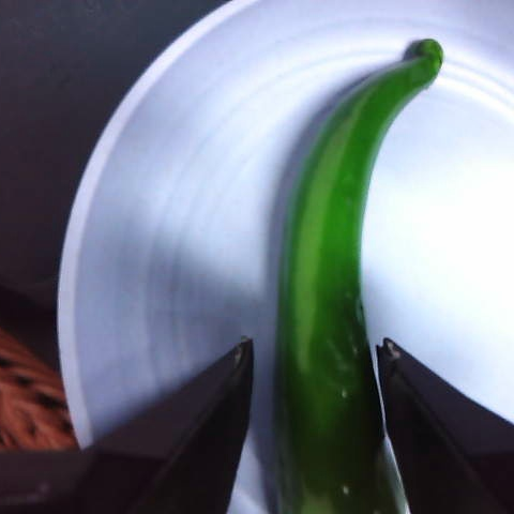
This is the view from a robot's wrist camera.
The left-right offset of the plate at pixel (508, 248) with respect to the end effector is seven centimetres right.
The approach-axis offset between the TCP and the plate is six centimetres.
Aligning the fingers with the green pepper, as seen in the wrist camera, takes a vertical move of two centimetres down.
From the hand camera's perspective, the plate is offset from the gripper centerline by one centimetre up.
